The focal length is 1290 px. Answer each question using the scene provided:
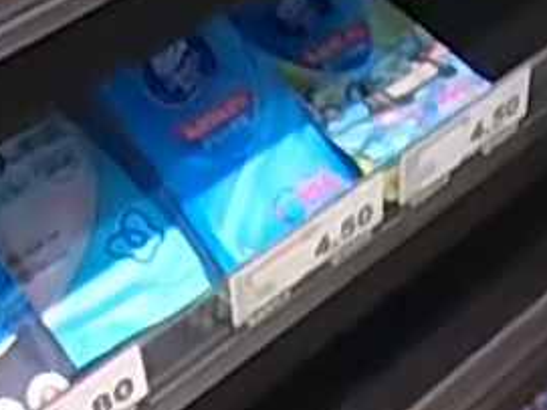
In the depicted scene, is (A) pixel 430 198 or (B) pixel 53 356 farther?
(A) pixel 430 198

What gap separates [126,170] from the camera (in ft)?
1.87

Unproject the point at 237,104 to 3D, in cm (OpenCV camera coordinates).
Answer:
(-1.6, -4.6, 58.2)

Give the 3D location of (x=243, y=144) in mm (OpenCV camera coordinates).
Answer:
(-13, -27, 569)

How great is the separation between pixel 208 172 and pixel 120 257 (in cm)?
5.3

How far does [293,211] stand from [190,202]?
0.153ft

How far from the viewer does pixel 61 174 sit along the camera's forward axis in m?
0.57

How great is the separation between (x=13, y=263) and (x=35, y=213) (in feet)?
0.09

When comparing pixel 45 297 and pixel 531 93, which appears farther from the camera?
pixel 531 93

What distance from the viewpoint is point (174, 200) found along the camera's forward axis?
0.56m

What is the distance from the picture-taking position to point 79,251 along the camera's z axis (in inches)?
21.89

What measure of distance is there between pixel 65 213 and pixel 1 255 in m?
0.03

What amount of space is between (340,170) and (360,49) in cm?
8.3

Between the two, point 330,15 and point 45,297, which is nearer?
point 45,297

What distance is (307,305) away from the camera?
1.913ft

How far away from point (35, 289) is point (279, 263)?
104mm

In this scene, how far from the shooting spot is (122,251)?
1.832 feet

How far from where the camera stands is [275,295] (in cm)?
56.0

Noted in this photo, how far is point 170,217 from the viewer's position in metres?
0.56

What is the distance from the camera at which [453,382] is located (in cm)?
73.0

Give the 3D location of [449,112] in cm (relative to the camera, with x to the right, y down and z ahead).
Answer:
(8.3, -4.4, 60.5)
